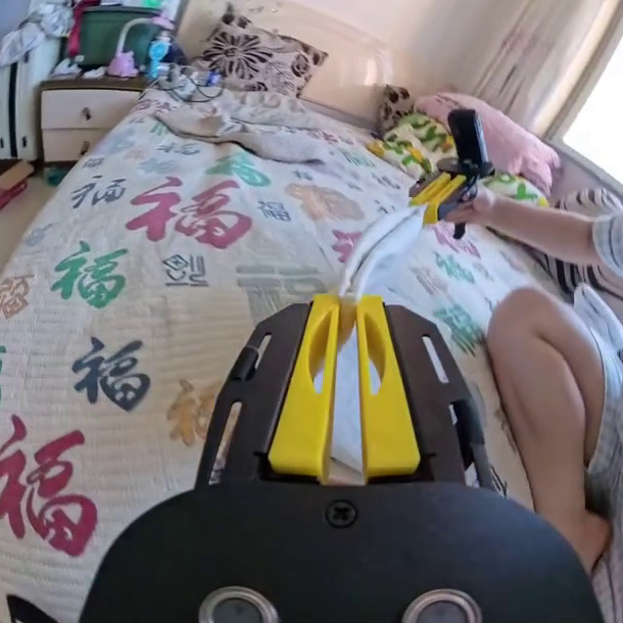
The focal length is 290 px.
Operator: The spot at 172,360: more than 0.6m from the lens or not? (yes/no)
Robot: No.
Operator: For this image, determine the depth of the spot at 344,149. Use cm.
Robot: 103.6cm, roughly.
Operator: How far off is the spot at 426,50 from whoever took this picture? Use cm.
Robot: Depth: 138.4cm.
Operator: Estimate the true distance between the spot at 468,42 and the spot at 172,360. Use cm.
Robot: I get 261.4cm.
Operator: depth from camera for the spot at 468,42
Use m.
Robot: The depth is 1.305m.
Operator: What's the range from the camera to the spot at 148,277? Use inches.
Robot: About 13.2in.
